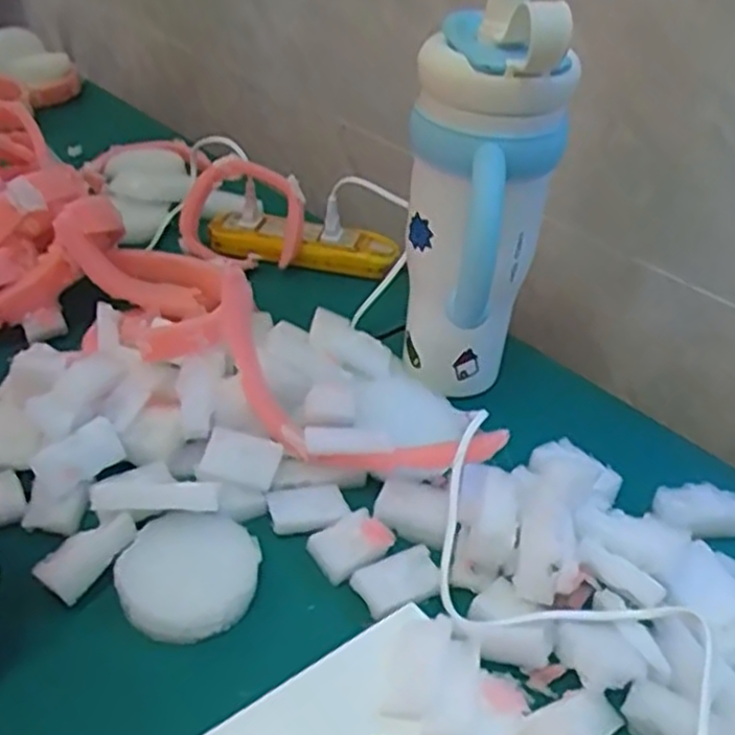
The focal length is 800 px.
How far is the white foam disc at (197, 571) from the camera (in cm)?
45.6
